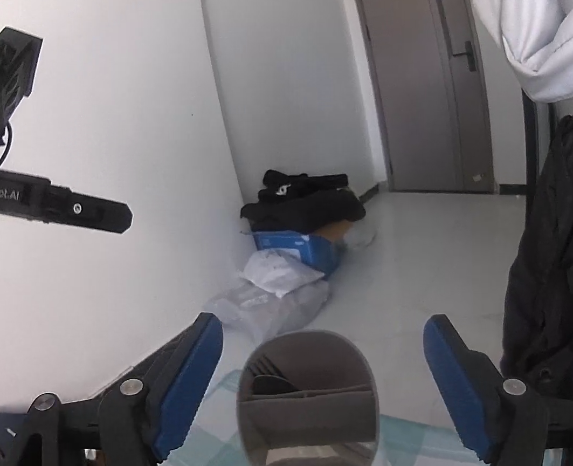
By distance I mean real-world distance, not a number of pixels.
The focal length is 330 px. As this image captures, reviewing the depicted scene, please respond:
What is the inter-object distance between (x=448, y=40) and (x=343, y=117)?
3.113 feet

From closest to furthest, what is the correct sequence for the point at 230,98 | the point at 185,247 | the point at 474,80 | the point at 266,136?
the point at 185,247
the point at 230,98
the point at 266,136
the point at 474,80

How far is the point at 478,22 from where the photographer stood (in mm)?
1603

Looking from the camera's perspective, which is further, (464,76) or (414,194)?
(414,194)

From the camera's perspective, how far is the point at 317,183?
1.52m

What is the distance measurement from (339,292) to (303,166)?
77.8cm

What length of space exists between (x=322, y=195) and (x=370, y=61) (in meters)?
1.45

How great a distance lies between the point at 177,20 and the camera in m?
1.09

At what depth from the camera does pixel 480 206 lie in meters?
1.89

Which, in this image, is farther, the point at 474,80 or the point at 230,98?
the point at 474,80

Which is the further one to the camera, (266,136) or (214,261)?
(266,136)

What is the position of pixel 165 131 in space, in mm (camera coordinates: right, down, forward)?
(-456, -372, 1139)

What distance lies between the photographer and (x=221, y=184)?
136.3cm

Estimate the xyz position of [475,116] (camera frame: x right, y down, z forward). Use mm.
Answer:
(1282, -814, 1922)

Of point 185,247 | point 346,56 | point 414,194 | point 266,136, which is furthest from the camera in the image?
point 414,194

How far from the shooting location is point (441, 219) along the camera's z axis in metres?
1.85

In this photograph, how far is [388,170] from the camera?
2.53m

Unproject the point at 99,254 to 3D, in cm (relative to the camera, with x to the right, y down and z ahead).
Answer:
(-62.7, 7.3, 98.6)

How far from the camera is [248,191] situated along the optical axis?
1.52 metres

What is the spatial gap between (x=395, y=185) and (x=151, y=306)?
6.845 feet

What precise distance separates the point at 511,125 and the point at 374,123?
1.04 metres

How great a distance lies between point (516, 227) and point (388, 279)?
2.781 ft

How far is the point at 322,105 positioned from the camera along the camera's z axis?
193.2 centimetres
